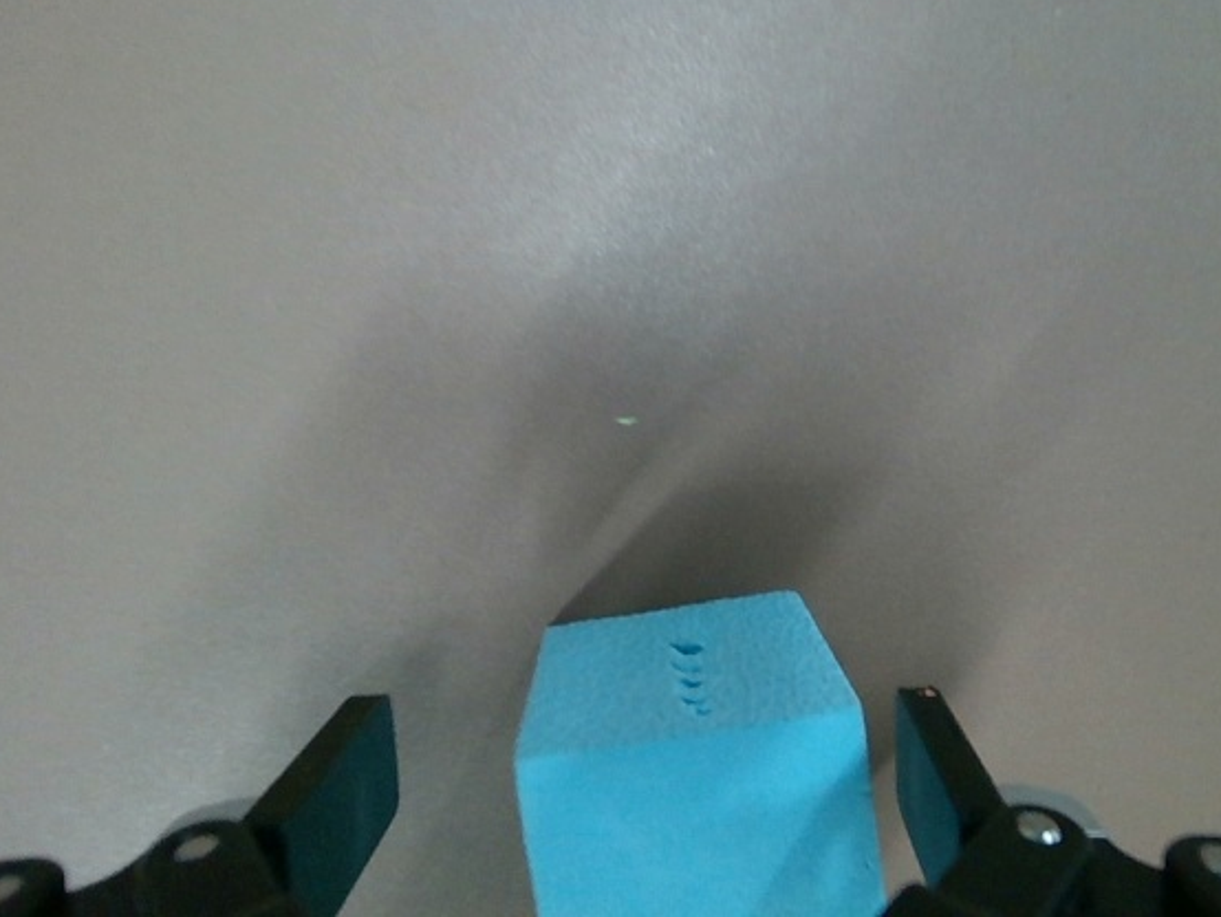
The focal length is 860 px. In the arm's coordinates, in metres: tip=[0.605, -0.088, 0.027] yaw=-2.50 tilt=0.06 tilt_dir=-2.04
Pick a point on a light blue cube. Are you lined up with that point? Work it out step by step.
Light blue cube: pixel (688, 752)
Spot straight below the gripper: (647, 702)
Gap right in the image ≈ 0.007 m
Gap up in the image ≈ 0.001 m
Image right, in the arm's axes = (cos(yaw), sin(yaw)) = (cos(-2.50), sin(-2.50)) = (-0.801, -0.598)
Image up, in the arm's axes = (-sin(yaw), cos(yaw)) = (0.598, -0.801)
Move = gap right · image right + gap up · image up = 0.007 · (-0.801, -0.598) + 0.001 · (0.598, -0.801) = (-0.005, -0.005) m
Target = tip + move = (0.605, -0.088) + (-0.005, -0.005) = (0.600, -0.093) m
Length of the move = √((-0.005)² + (-0.005)²) = 0.007 m
Lined up (within 0.02 m)? 0.007 < 0.02, so yes
